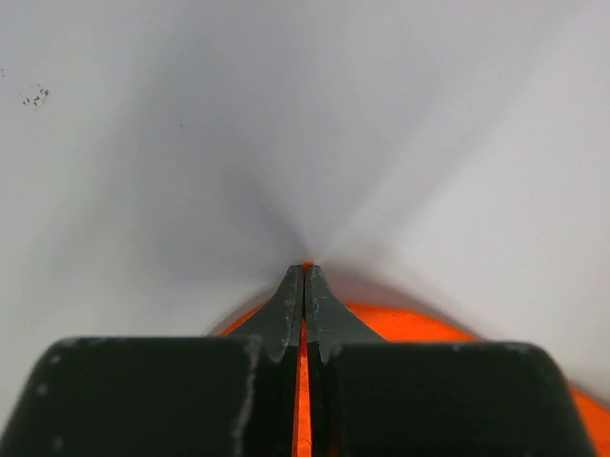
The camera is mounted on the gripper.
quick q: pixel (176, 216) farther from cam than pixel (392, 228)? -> No
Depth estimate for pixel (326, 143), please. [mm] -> 139
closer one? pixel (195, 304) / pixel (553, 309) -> pixel (195, 304)
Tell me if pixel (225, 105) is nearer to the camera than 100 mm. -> No
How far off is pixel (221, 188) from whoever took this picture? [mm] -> 136
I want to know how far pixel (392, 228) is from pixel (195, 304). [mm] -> 85
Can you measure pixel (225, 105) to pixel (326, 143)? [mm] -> 38
